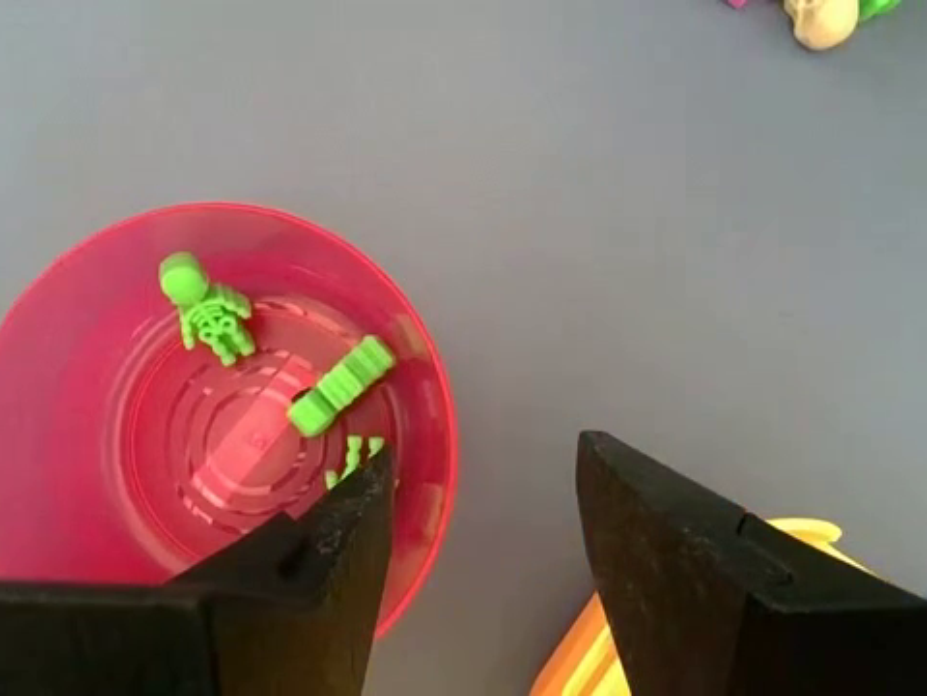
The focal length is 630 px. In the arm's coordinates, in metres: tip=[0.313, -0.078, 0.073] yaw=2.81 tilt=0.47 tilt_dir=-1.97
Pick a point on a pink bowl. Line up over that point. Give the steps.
Pink bowl: at (140, 455)
Spot straight below the gripper: (452, 455)
Gap right in the image: about -0.089 m
Gap up in the image: about -0.001 m
Image right, in the arm's axes = (cos(yaw), sin(yaw)) = (cos(2.81), sin(2.81)) = (-0.946, 0.326)
Image up, in the arm's axes = (-sin(yaw), cos(yaw)) = (-0.326, -0.946)
Move = gap right * image right + gap up * image up = -0.089 * (-0.946, 0.326) + (-0.001) * (-0.326, -0.946) = (0.085, -0.028) m
New position = tip + move = (0.313, -0.078) + (0.085, -0.028) = (0.398, -0.106) m
Length of the move = sqrt(0.085^2 + (-0.028)^2) = 0.089 m
Already lined up (within 0.02 m)? 0.089 >= 0.02, so no
